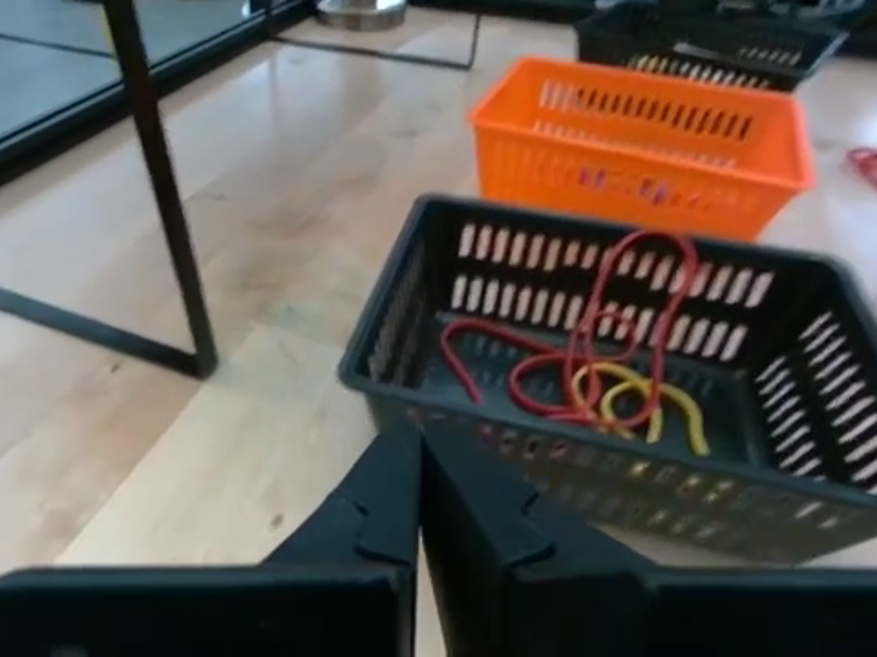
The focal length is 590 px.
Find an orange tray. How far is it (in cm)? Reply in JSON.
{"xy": [715, 135], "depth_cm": 33.8}
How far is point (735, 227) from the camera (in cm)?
26.9
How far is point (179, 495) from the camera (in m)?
0.204
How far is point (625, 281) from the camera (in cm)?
23.6
